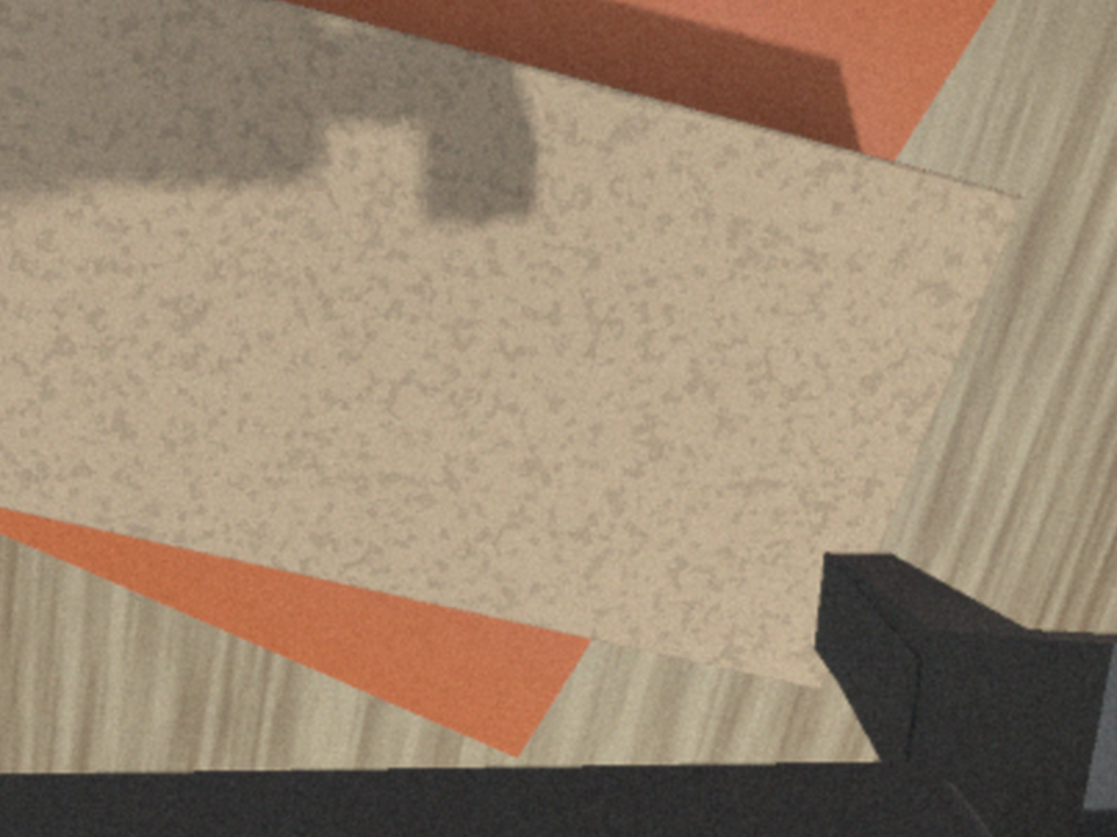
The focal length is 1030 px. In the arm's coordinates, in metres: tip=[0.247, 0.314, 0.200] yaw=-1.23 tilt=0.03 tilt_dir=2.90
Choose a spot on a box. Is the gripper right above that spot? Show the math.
Box: at (406, 309)
Spot straight below the gripper: (408, 340)
Offset right in the picture ≈ 0.000 m
Offset up in the picture ≈ 0.006 m
Picture right, in the arm's axes = (cos(yaw), sin(yaw)) = (cos(-1.23), sin(-1.23)) = (0.334, -0.942)
Picture up, in the arm's axes = (-sin(yaw), cos(yaw)) = (0.942, 0.334)
Move = offset right * picture right + offset up * picture up = 0.000 * (0.334, -0.942) + 0.006 * (0.942, 0.334) = (0.006, 0.002) m
Goal = tip + move = (0.247, 0.314) + (0.006, 0.002) = (0.253, 0.316) m
Distance to move = sqrt(0.006^2 + 0.002^2) = 0.006 m
Lined up (within 0.02 m)? 0.006 < 0.02, so yes
